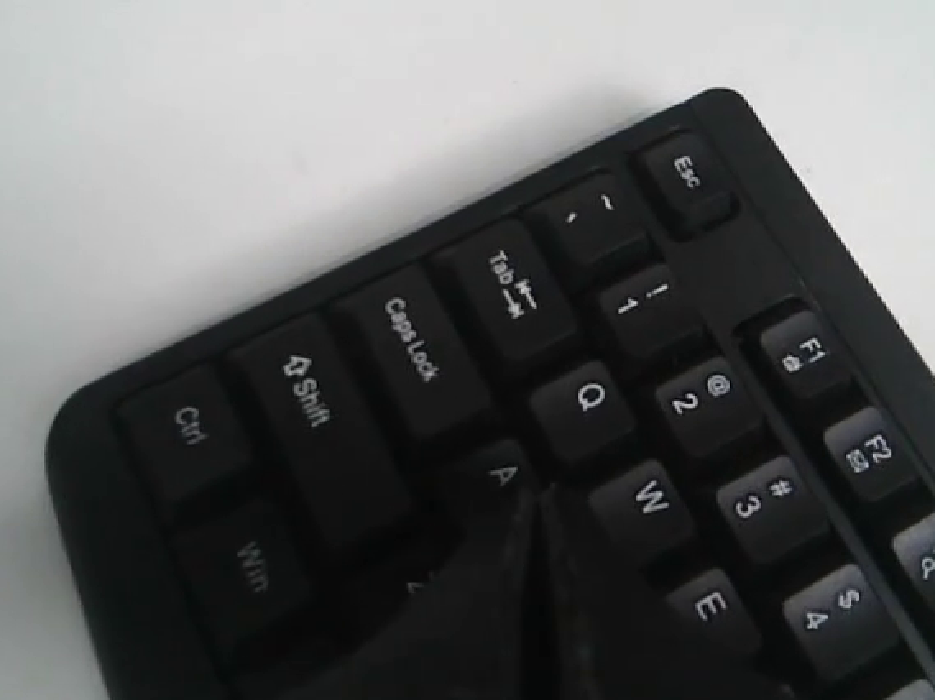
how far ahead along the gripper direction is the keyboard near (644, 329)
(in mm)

29 millimetres.

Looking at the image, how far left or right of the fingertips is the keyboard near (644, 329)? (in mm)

Right 19 millimetres.

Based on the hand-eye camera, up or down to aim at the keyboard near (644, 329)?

Up.

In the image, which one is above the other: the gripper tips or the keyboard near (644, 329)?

The keyboard near (644, 329).

